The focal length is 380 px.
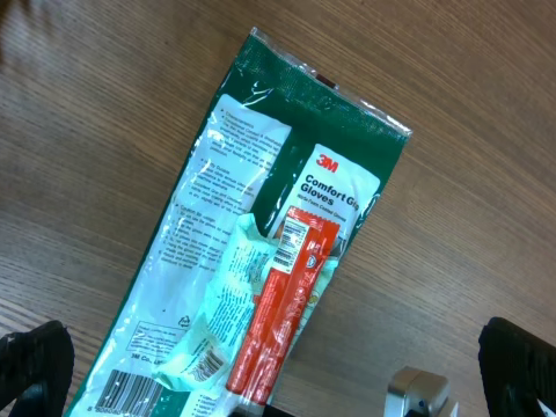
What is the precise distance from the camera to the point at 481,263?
32.4cm

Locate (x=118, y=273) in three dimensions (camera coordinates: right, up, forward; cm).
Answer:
(-10.7, -4.4, 25.6)

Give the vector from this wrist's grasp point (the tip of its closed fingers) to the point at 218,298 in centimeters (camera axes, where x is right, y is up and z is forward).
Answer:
(-3.9, -2.3, 14.7)

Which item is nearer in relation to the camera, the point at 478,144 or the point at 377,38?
the point at 377,38

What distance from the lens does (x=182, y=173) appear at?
24.4cm

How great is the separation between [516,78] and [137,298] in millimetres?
340

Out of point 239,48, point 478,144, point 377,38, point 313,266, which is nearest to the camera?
point 313,266

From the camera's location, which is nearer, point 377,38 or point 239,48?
point 239,48

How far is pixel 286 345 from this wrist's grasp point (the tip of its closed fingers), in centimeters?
14.7

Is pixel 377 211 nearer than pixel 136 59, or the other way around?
pixel 136 59

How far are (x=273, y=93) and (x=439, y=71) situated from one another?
140 millimetres

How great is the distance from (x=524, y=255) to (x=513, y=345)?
315 millimetres

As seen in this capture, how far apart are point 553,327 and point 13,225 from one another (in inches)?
18.07

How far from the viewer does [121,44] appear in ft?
0.781

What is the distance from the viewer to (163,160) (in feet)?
0.830

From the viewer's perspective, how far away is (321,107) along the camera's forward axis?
259mm

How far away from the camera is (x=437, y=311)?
31.9 cm

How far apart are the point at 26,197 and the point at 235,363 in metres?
0.168

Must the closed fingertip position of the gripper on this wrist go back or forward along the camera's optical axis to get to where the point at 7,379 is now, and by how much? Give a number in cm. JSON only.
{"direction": "back", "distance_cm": 2.4}

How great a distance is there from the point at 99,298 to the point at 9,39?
0.550ft

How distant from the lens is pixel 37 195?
0.238m

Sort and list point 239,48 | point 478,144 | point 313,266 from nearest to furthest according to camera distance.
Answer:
point 313,266 < point 239,48 < point 478,144

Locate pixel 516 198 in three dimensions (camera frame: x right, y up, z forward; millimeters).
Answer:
(209, 9, 323)

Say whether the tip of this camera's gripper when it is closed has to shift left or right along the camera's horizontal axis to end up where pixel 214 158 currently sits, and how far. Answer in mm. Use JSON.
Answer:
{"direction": "left", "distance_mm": 42}

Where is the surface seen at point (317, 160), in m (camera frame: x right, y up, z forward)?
(0.028, 0.033, 0.260)

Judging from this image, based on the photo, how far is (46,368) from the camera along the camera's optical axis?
0.248 feet

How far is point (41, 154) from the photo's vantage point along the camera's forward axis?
0.236 metres
